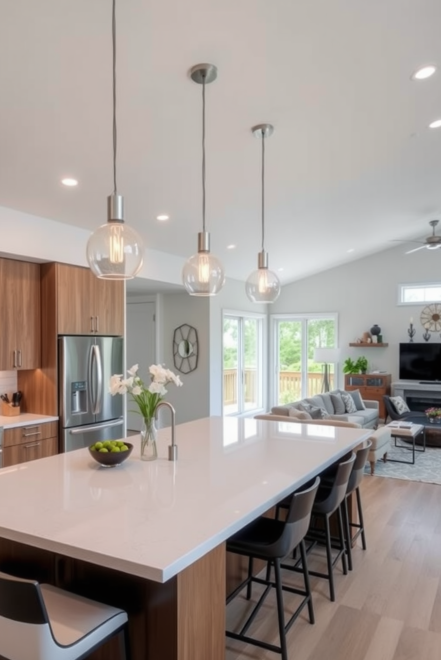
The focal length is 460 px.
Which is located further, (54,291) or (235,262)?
(235,262)

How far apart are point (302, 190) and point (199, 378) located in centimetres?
368

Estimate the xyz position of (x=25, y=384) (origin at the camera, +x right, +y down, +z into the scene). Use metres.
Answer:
(-1.96, 0.55, 4.55)

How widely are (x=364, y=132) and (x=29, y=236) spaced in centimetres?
313

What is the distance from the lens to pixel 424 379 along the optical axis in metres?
8.49

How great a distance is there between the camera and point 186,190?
14.4ft

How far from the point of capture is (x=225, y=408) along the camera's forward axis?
833 cm

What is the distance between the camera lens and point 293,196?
5.06 metres

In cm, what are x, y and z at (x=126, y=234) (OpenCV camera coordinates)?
(-42, -42, 203)

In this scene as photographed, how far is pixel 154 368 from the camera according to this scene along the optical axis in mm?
2511

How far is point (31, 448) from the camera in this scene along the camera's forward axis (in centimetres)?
411

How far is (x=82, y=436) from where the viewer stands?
15.0 feet

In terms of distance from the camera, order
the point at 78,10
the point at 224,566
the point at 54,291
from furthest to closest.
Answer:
the point at 54,291 > the point at 78,10 > the point at 224,566

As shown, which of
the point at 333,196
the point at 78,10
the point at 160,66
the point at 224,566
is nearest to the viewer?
the point at 224,566

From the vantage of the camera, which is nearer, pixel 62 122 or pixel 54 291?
pixel 62 122

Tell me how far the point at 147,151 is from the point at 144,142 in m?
0.14

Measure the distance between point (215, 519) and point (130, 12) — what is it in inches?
89.3

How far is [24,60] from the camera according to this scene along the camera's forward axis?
7.81 feet

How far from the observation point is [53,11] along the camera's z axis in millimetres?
2094

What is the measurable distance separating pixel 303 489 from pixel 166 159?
2.72 metres

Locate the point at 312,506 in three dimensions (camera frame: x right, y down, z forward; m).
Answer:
(0.48, 0.92, 2.37)

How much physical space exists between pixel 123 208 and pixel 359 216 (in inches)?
198

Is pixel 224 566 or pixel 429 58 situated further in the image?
pixel 429 58
